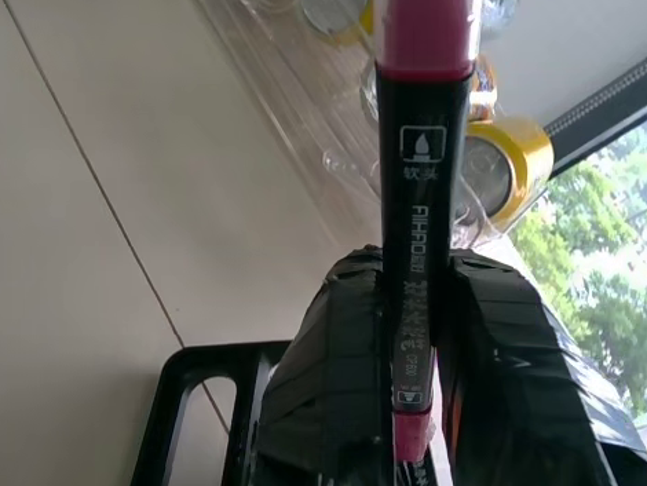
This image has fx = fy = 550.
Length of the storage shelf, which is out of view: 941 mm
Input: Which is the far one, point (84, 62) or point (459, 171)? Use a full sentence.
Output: Given point (84, 62) and point (459, 171), the farther one from the lens is point (84, 62).
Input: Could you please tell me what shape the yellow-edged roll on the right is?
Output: It is cylindrical, like a short, wide tube.
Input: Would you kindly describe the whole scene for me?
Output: A black marker with magenta-pink ends is held upright in the view between two black, tape-wrapped gripper fingers. Behind it are a pale tiled surface, a clear plastic container and a yellow-edged roll. Green foliage is visible through a window on the right.
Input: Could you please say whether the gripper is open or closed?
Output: The gripper is partly closed, with its fingers gripping an object between them.
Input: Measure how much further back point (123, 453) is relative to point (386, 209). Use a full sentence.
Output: With point (386, 209) set to zero depth, point (123, 453) sits at 4.1 in.
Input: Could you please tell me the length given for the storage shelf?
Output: The length given for the storage shelf is 941 mm.
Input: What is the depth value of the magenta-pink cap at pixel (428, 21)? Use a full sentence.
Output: The magenta-pink cap at pixel (428, 21) lies at roughly 2.5 in from the camera.
